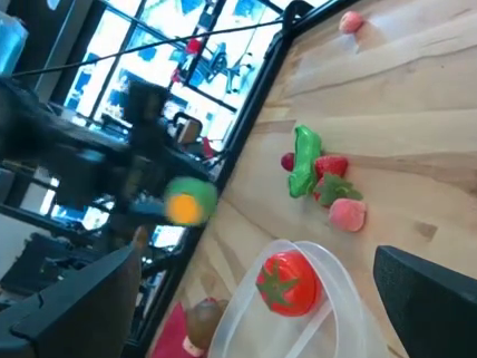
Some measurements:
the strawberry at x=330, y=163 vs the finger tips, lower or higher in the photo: higher
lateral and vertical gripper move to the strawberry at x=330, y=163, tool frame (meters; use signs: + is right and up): [+0.087, -0.041]
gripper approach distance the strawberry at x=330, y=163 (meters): 0.262
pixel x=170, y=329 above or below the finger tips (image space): below
